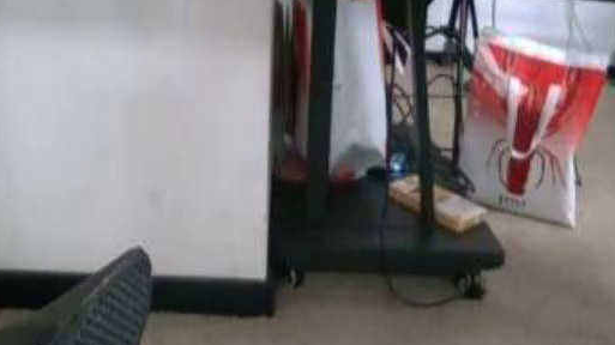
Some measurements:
Measured across, the bag at column 537, row 91 comes to 0.25 metres.
From the viewpoint of this photo, the bag at column 537, row 91 is 1.30 metres away.
